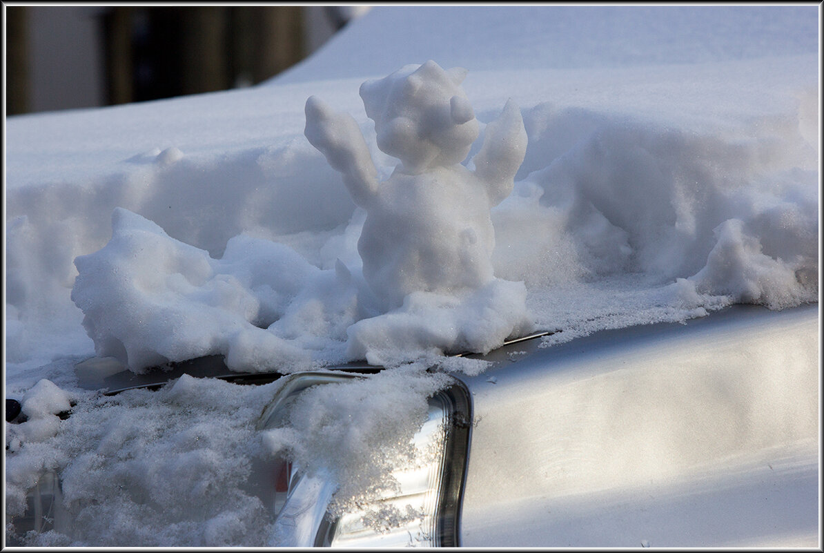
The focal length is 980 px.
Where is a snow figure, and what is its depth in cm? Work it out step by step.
Position in the image: (424, 182)
Opposite edges: (404, 68), (441, 293)
Size in pixels = √((441 − 404)² + (293 − 68)²) = 228 px
True size ≈ 22.1 cm
Distance = focal length × true size ÷ size in pixels = 980 × 22.1 ÷ 228 = 95.0 cm
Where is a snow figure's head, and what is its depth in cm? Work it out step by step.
Position in the image: (422, 115)
Opposite edges: (373, 79), (467, 153)
Size in pixels = √((467 − 373)² + (153 − 79)²) = 120 px
True size ≈ 11.4 cm
Distance = focal length × true size ÷ size in pixels = 980 × 11.4 ÷ 120 = 93.1 cm
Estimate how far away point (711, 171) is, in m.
1.079
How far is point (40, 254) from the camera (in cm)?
119.1
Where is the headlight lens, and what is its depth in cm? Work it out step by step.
Position in the image: (395, 506)
Opposite edges: (270, 501), (465, 467)
Size in pixels = √((465 − 270)² + (501 − 467)²) = 198 px
True size ≈ 16.1 cm
Distance = focal length × true size ÷ size in pixels = 980 × 16.1 ÷ 198 = 79.7 cm
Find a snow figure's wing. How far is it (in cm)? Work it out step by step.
Position in the image: (342, 148)
Opposite edges: (310, 96), (373, 197)
Size in pixels = √((373 − 310)² + (197 − 96)²) = 119 px
True size ≈ 11.3 cm
Distance = focal length × true size ÷ size in pixels = 980 × 11.3 ÷ 119 = 93.1 cm
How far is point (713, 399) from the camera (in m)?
0.901
